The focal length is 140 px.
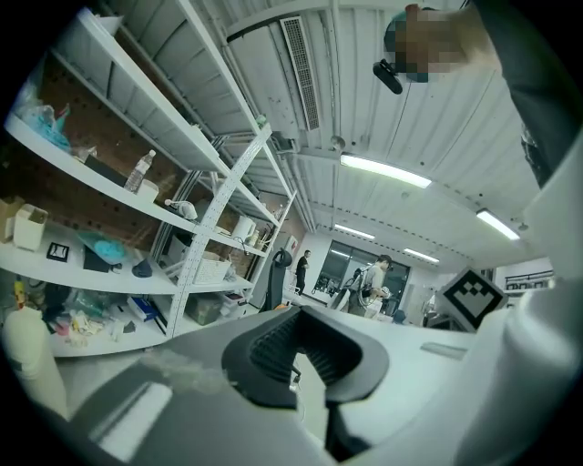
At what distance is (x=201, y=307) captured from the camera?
0.942 m

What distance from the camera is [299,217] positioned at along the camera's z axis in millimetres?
4158

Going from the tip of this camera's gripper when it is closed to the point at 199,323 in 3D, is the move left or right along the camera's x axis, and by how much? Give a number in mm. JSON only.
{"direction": "left", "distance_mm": 810}

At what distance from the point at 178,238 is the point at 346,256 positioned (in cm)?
484.1

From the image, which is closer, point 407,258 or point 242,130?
point 242,130

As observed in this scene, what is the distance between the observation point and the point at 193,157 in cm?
68.7

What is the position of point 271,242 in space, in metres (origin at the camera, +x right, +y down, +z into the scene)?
(-0.288, 0.073, 1.642)

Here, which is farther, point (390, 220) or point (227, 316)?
point (390, 220)

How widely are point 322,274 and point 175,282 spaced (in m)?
4.548

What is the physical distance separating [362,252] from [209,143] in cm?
522.4

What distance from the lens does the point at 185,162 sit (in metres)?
0.809

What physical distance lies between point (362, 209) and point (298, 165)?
5.896 ft

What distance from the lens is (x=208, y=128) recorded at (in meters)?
0.937

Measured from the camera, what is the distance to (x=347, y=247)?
16.145 ft

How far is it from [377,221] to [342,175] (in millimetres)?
1718

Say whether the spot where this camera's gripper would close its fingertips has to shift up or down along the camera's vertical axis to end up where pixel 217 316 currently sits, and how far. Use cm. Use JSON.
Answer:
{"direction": "down", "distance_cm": 69.1}

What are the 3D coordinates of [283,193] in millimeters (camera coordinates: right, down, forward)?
(-155, -559, 1729)

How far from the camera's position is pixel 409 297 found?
11.922ft

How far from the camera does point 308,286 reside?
15.132ft

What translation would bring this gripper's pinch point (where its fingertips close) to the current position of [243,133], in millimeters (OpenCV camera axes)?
(-430, -893, 815)

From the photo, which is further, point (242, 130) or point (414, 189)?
point (414, 189)

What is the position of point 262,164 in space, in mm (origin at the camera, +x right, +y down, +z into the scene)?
(-329, -725, 1265)

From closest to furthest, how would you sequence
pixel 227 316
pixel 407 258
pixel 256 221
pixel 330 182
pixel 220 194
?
pixel 220 194 → pixel 227 316 → pixel 256 221 → pixel 330 182 → pixel 407 258

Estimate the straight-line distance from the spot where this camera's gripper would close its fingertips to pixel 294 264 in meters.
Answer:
4.776

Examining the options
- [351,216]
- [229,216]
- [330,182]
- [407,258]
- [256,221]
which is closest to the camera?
[229,216]

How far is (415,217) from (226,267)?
134.10 inches

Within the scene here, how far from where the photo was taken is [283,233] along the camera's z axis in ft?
7.732
